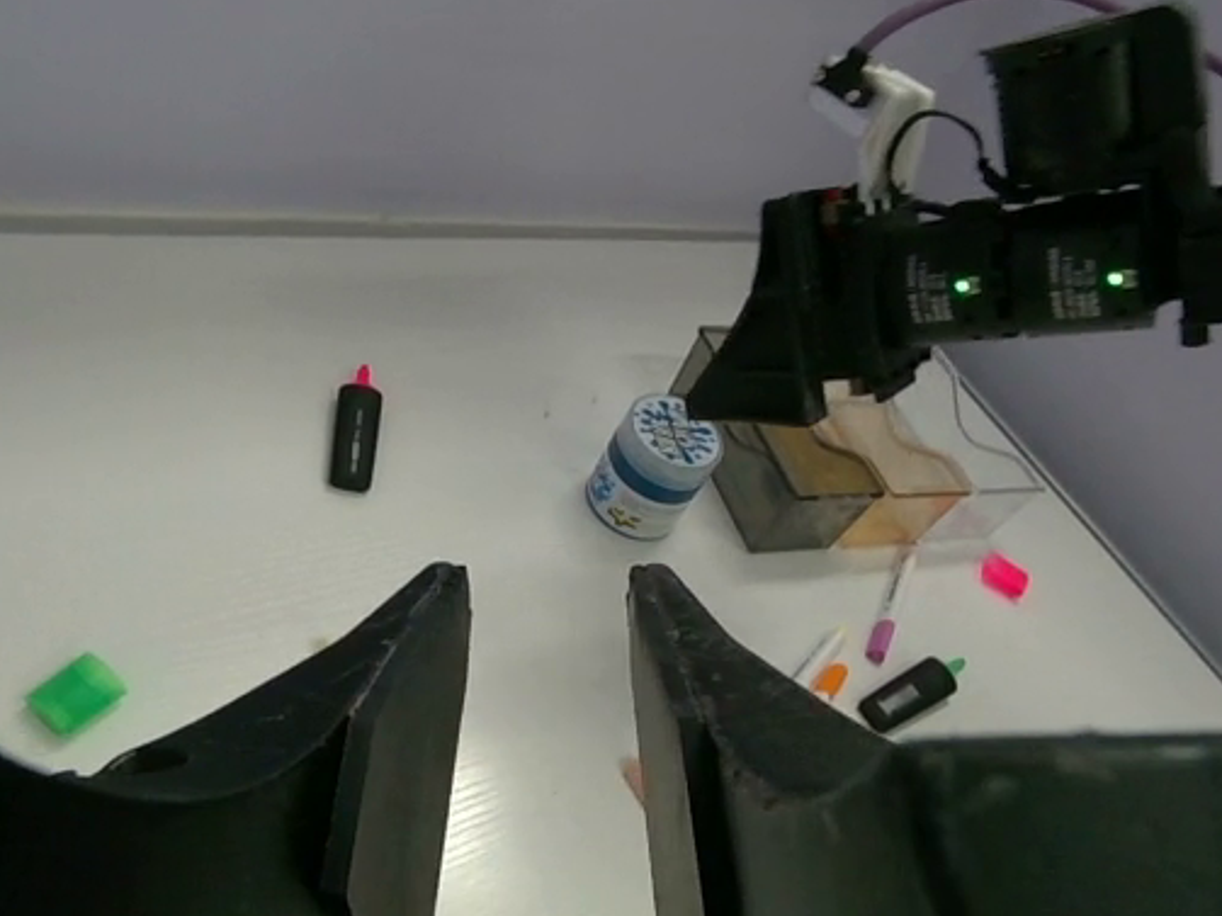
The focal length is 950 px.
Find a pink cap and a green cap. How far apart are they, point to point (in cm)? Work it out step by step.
Pink cap: pixel (1004, 577), depth ≈ 71.8 cm
Green cap: pixel (86, 686), depth ≈ 40.5 cm
Gap in the image plane ≈ 53.3 cm
Depth gap = 71.8 − 40.5 = 31.3 cm
Total distance = √(gap in the image plane² + depth gap²) = √(53.3² + 31.3²) = 61.8 cm
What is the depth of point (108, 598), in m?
0.449
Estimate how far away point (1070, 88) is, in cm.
34.7
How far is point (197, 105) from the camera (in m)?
0.623
